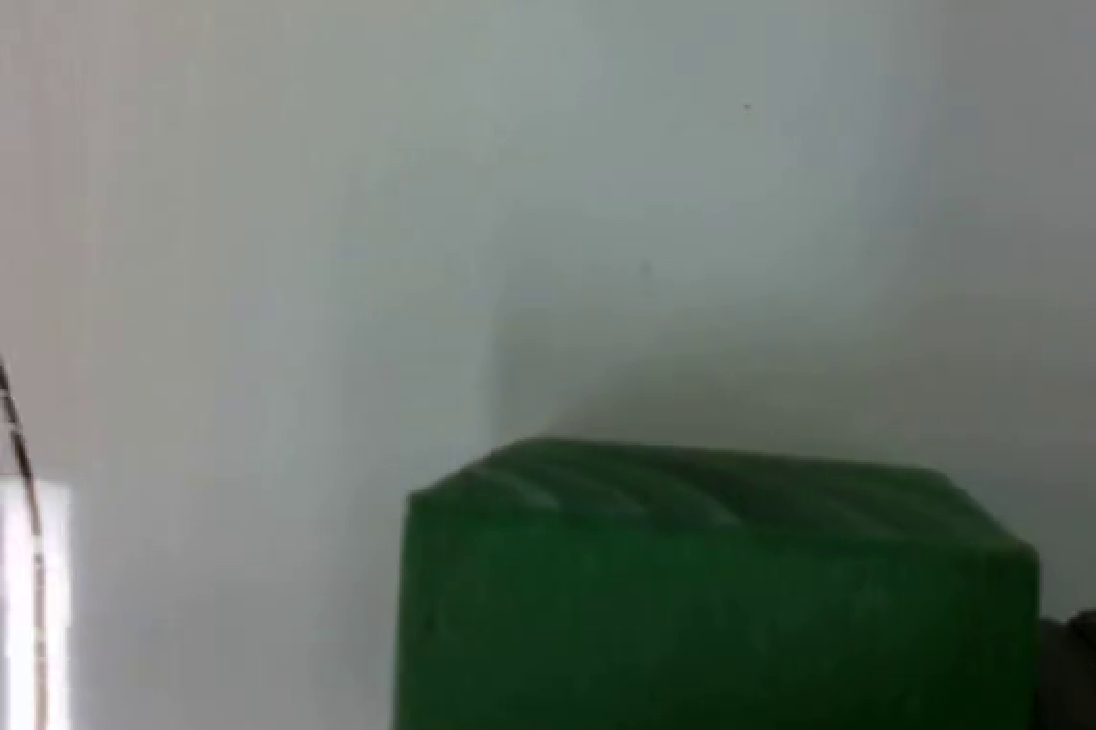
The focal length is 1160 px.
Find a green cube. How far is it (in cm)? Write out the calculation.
Pixel: (644, 627)
Edges: (401, 624), (1035, 624)
Span in the image = 1035 − 401 = 634 px
Real span ≈ 5.0 cm
Distance = focal length × real span ÷ span in the image = 1160 × 5.0 ÷ 634 = 9.1 cm
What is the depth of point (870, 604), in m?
0.092
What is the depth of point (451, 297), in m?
0.143
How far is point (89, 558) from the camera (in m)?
0.151
